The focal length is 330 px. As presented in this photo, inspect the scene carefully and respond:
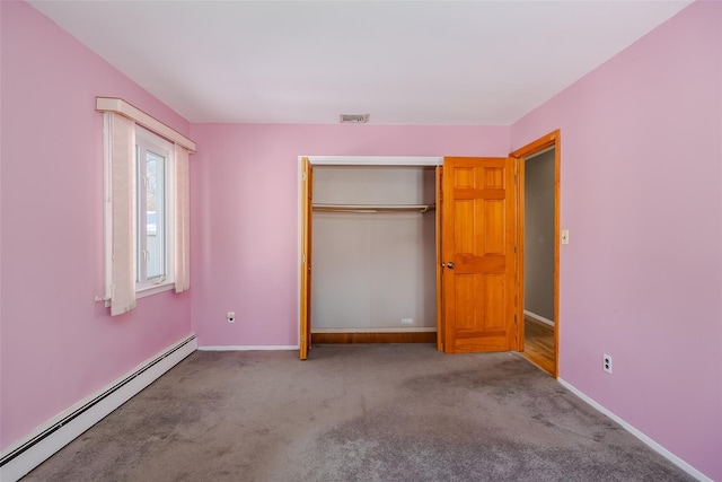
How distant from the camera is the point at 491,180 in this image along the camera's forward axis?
11.7 ft

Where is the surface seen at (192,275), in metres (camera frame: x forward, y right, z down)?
(3.67, -1.88, 0.39)

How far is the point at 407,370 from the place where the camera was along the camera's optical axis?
3.14m

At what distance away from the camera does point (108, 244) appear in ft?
7.72

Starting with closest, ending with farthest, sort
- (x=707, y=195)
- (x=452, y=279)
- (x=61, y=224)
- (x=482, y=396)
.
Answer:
(x=707, y=195)
(x=61, y=224)
(x=482, y=396)
(x=452, y=279)

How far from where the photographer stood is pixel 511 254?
359 centimetres

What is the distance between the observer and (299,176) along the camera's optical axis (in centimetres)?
351

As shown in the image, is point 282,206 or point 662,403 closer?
point 662,403

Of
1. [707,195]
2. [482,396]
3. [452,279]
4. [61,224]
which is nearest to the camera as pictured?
[707,195]

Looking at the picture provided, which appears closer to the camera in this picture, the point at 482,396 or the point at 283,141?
the point at 482,396

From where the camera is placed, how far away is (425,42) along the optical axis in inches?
84.4

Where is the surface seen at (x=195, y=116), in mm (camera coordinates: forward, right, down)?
(3516, -1766, -1326)

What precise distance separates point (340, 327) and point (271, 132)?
2.52m

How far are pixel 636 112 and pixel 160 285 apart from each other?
13.1ft

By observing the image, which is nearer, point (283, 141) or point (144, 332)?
point (144, 332)

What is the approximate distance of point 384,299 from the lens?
14.1 feet

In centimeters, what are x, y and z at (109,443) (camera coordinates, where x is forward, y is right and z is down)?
(202, -154, 124)

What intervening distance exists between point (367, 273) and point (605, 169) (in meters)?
2.75

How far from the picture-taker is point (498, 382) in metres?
2.87

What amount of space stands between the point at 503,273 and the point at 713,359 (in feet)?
6.37

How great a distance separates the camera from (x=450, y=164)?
3537mm

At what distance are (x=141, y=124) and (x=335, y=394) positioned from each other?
2707 millimetres

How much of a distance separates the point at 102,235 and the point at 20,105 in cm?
89
